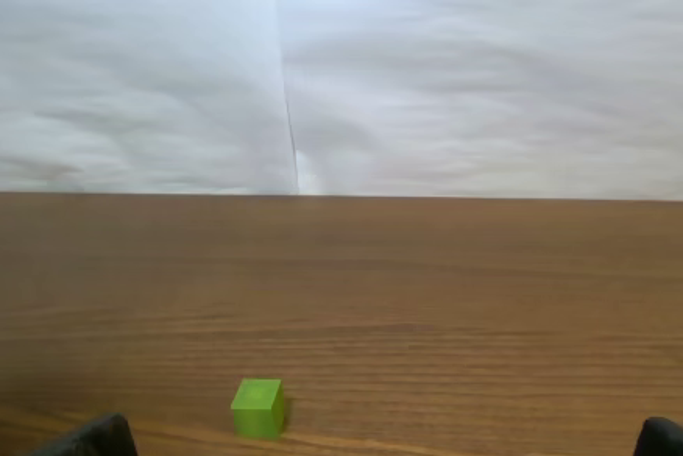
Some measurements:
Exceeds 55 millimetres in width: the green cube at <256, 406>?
no
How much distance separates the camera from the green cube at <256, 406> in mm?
I'd estimate 321 millimetres.
